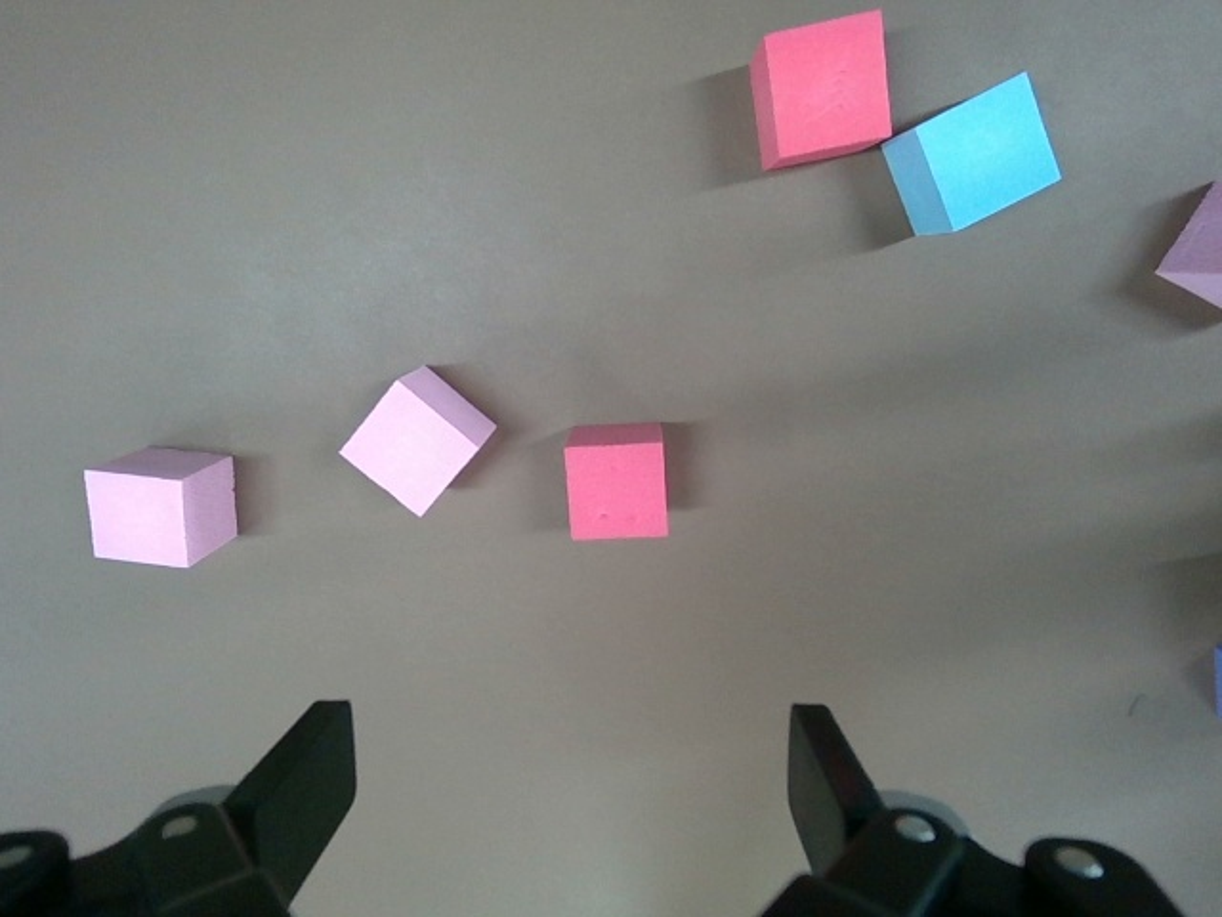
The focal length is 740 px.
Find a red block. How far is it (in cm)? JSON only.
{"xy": [617, 484], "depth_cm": 44.9}
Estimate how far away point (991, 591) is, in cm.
52.1
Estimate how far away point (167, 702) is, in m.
0.575
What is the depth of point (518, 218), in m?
0.466
